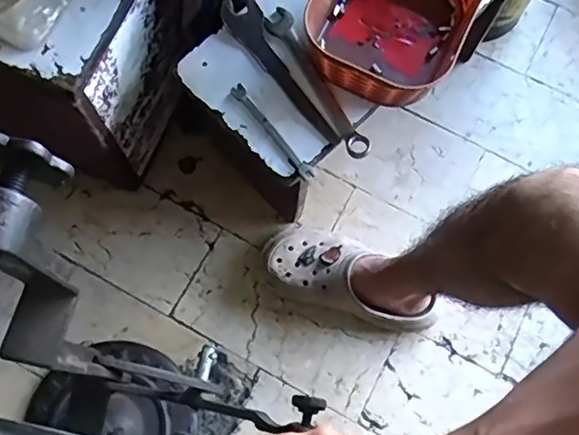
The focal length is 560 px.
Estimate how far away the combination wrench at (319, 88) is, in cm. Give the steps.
Edges: (273, 12), (365, 155)
True size across the view ~ 19.2 cm
Size in pixels = sqrt((365 - 273)**2 + (155 - 12)**2) = 170 px
Distance = focal length * true size / size in pixels = 560 * 19.2 / 170 = 63.2 cm
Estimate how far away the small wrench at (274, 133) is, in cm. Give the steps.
Edges: (234, 87), (311, 178)
True size across the view ~ 13.0 cm
Size in pixels = sqrt((311 - 234)**2 + (178 - 87)**2) = 119 px
Distance = focal length * true size / size in pixels = 560 * 13.0 / 119 = 61.2 cm
